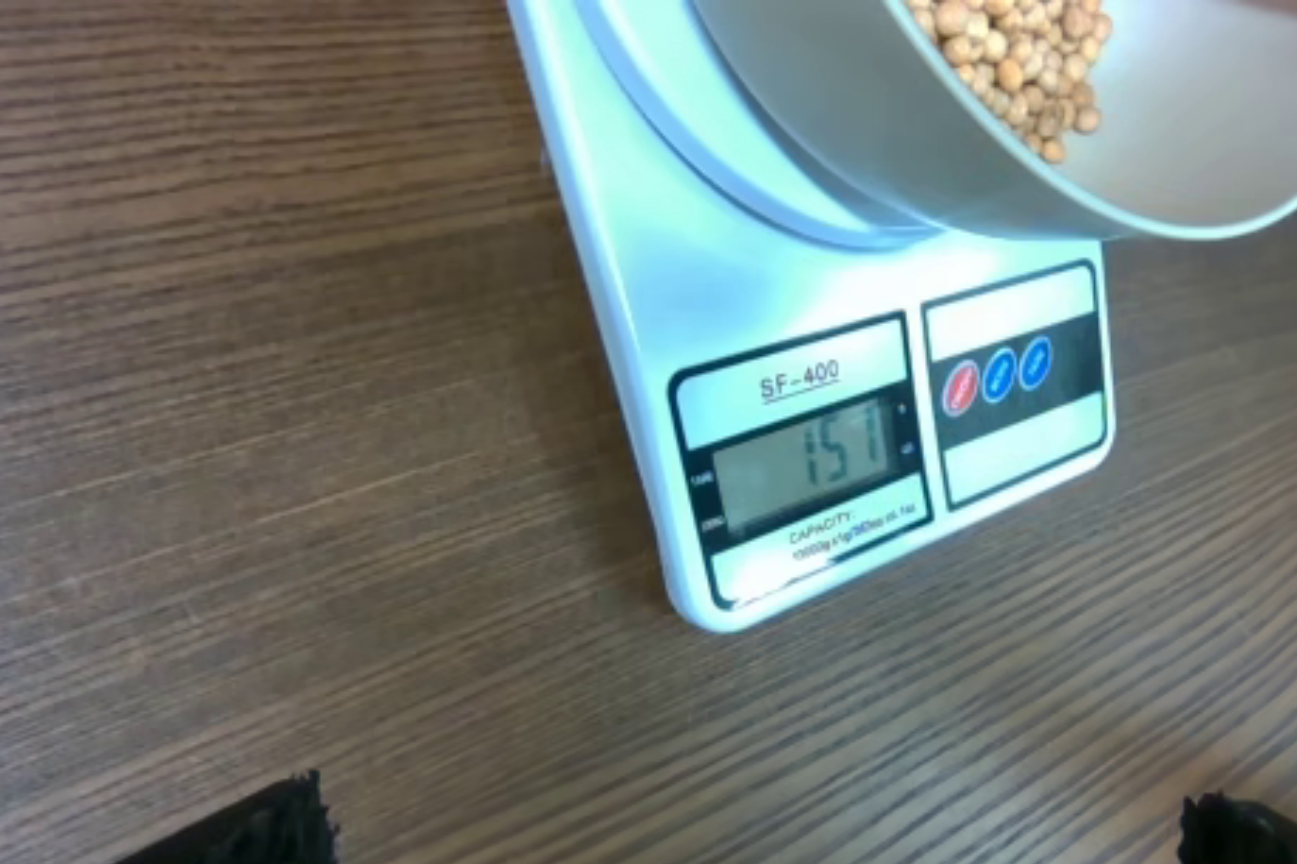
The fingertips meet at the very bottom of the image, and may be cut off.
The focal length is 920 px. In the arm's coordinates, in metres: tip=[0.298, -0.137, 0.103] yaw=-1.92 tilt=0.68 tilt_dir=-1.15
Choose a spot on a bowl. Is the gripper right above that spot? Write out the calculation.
Bowl: at (1236, 80)
Spot straight below the gripper: (501, 666)
Gap right in the picture ~ 0.141 m
Gap up in the picture ~ 0.131 m
Picture right, in the arm's axes = (cos(yaw), sin(yaw)) = (cos(-1.92), sin(-1.92)) = (-0.342, -0.940)
Picture up, in the arm's axes = (-sin(yaw), cos(yaw)) = (0.940, -0.342)
Move = gap right * picture right + gap up * picture up = 0.141 * (-0.342, -0.940) + 0.131 * (0.940, -0.342) = (0.075, -0.177) m
Target = tip + move = (0.298, -0.137) + (0.075, -0.177) = (0.373, -0.314) m
Length of the move = sqrt(0.075**2 + (-0.177)**2) = 0.192 m
Lined up (within 0.02 m)? 0.192 >= 0.02, so no
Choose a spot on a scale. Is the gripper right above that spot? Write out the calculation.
Scale: at (865, 352)
Spot straight below the gripper: (501, 666)
Gap right in the picture ~ 0.079 m
Gap up in the picture ~ 0.072 m
Picture right, in the arm's axes = (cos(yaw), sin(yaw)) = (cos(-1.92), sin(-1.92)) = (-0.342, -0.940)
Picture up, in the arm's axes = (-sin(yaw), cos(yaw)) = (0.940, -0.342)
Move = gap right * picture right + gap up * picture up = 0.079 * (-0.342, -0.940) + 0.072 * (0.940, -0.342) = (0.041, -0.099) m
Target = tip + move = (0.298, -0.137) + (0.041, -0.099) = (0.339, -0.236) m
Length of the move = sqrt(0.041**2 + (-0.099)**2) = 0.107 m
Lined up (within 0.02 m)? 0.107 >= 0.02, so no
